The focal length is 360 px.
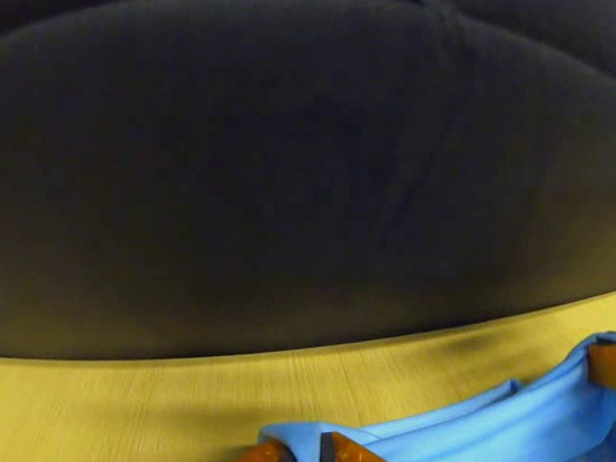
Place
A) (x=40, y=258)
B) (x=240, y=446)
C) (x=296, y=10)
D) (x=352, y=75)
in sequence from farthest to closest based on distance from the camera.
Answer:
(x=240, y=446) > (x=40, y=258) > (x=352, y=75) > (x=296, y=10)

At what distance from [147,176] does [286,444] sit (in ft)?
0.435

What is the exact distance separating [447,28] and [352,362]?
0.251m

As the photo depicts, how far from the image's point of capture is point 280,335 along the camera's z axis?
0.238 meters

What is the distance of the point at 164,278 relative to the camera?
179 mm

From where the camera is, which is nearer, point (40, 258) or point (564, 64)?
point (564, 64)

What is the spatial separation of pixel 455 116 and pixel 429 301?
151 millimetres

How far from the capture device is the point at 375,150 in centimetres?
14.7

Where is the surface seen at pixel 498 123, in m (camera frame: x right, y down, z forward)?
(0.089, -0.061, 0.145)

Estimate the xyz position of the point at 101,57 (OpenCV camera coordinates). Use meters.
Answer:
(-0.072, -0.073, 0.097)

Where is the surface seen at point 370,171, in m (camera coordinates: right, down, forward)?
(0.027, -0.030, 0.154)

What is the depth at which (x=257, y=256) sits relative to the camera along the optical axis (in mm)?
180

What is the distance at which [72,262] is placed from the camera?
0.159 metres

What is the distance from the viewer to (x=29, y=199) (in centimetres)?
12.9

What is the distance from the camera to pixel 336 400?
0.720 ft

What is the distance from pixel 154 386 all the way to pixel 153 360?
0.025 meters

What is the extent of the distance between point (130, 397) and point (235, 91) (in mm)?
241

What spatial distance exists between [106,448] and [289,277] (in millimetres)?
184

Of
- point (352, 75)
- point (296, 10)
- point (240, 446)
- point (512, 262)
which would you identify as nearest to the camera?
point (296, 10)

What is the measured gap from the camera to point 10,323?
0.595ft

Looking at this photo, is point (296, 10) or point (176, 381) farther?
point (176, 381)

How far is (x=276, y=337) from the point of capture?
240 mm

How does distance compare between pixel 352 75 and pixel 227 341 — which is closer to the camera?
pixel 352 75
